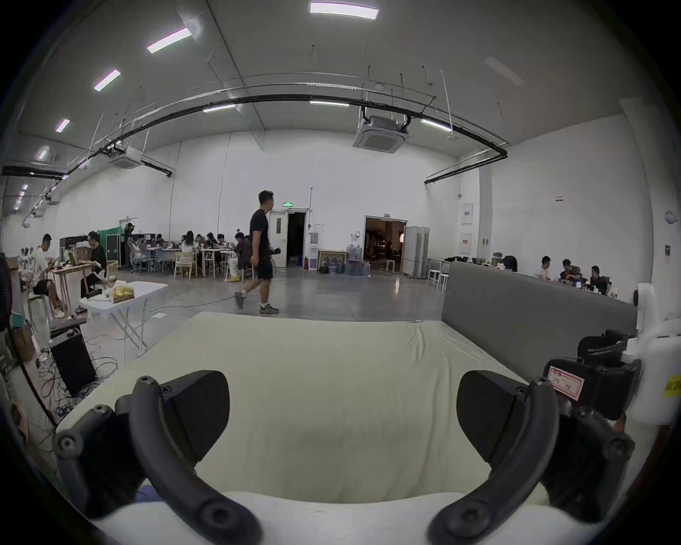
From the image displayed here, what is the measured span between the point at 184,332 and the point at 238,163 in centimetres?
737.1

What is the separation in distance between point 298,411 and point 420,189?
8196 mm

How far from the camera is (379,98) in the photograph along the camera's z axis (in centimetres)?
372.4

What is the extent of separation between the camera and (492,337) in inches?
37.36

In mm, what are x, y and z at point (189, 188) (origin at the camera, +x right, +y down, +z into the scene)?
(-5884, -3303, 5992)

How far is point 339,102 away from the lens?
9.539ft

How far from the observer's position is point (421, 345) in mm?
1123

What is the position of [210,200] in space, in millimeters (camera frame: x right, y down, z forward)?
(-4881, -2726, 6215)

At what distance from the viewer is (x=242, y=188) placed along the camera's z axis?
6.343 m

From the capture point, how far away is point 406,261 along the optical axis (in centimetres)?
710.2

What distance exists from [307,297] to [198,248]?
11.565 ft

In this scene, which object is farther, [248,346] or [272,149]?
[272,149]

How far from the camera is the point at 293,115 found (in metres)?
5.199

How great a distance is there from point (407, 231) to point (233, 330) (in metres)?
6.954

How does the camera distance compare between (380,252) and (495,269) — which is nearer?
(495,269)

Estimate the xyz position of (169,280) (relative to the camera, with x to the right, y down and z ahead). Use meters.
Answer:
(-4.377, 0.185, 3.958)

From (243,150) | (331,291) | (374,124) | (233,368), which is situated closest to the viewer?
(233,368)

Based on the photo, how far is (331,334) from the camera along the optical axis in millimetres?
1245

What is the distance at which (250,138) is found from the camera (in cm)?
601.3

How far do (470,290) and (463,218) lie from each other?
7615mm

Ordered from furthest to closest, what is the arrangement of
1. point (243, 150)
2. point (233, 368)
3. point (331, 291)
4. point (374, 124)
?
point (243, 150) → point (331, 291) → point (374, 124) → point (233, 368)

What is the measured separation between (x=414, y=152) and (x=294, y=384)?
8.615 meters

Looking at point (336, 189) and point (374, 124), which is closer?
point (374, 124)
